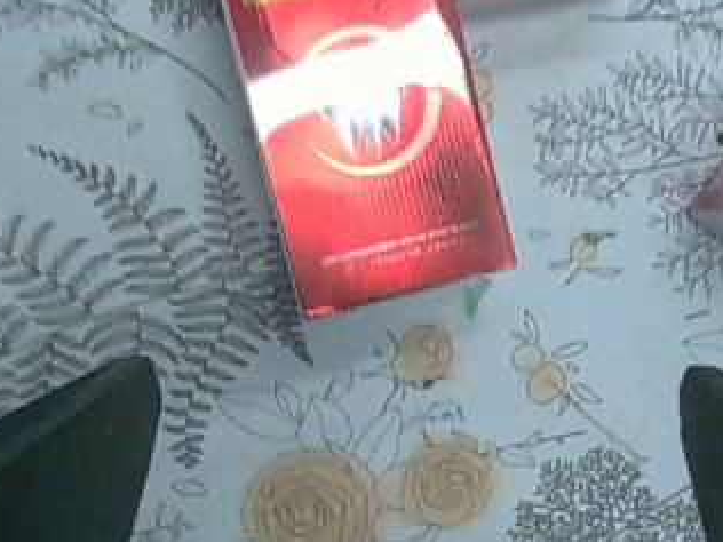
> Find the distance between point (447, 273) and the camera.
I'd say 22.2 cm.
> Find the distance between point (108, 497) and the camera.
I'd say 13.3 cm.
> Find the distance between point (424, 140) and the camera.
I'd say 22.0 cm.
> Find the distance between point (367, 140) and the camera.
I'd say 21.9 cm.
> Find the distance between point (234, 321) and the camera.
I'd say 25.9 cm.
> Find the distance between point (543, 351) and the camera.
I'd say 26.8 cm.
